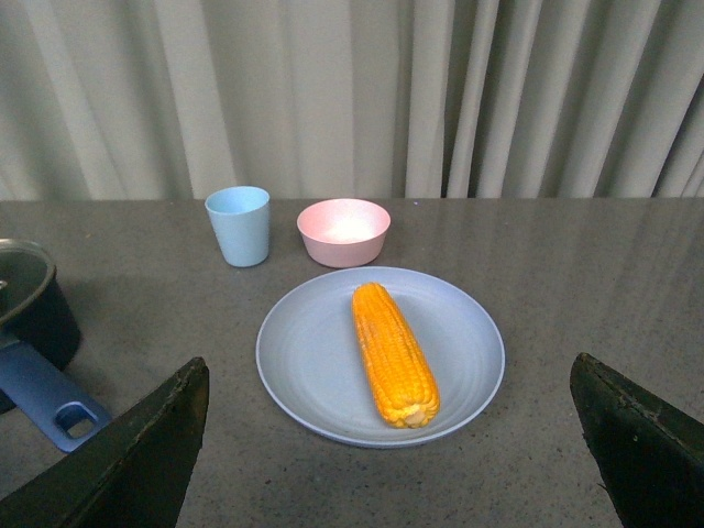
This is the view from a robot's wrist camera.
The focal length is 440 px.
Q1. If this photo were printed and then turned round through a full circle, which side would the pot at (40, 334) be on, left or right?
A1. Left.

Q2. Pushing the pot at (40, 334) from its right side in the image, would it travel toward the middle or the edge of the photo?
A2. The edge.

